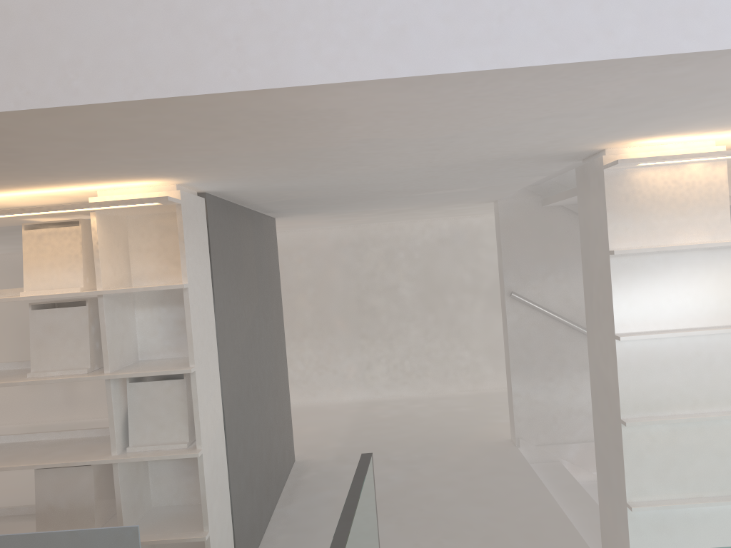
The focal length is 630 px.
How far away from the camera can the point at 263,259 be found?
4118mm

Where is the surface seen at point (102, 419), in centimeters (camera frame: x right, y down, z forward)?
(-278, 153, 668)

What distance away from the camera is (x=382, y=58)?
1.25m

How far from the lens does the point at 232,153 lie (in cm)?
193

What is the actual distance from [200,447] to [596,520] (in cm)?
237

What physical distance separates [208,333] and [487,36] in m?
1.87

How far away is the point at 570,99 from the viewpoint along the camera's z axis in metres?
1.56

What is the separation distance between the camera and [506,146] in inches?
87.3

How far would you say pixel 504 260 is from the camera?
15.2 ft

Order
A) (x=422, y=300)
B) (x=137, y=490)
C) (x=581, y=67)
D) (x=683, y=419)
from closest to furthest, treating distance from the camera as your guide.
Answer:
(x=581, y=67) → (x=683, y=419) → (x=137, y=490) → (x=422, y=300)

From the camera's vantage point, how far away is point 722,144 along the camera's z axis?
2598 mm

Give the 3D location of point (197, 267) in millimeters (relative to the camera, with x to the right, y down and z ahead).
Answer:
(-698, -28, 2628)

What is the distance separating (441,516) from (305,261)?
3580 mm

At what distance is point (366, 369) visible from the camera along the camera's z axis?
6.64 metres

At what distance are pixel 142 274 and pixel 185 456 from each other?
836 millimetres

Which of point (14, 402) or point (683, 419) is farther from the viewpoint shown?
point (14, 402)

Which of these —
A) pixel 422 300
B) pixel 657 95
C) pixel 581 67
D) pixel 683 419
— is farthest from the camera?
pixel 422 300

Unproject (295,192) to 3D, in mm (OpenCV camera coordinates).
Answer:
(-346, -402, 3113)

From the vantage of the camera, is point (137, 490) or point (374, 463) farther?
point (374, 463)

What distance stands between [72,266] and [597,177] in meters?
2.14

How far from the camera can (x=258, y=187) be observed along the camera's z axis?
2803 mm

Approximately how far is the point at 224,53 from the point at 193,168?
94 cm
